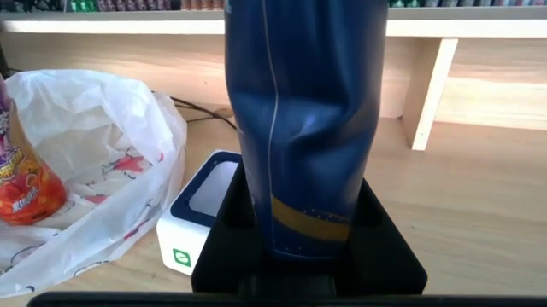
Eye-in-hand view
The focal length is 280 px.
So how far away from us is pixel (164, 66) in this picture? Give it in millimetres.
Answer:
Roughly 575 millimetres from the viewpoint.
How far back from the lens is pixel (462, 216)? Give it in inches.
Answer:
Estimated at 12.4 inches.
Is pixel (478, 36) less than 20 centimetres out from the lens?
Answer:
no
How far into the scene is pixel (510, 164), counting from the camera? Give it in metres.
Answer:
It's about 0.382 metres away.
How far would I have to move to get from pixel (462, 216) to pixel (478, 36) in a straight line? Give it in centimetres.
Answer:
approx 20.5 centimetres
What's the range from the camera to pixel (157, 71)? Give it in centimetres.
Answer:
It's roughly 58.6 centimetres from the lens.
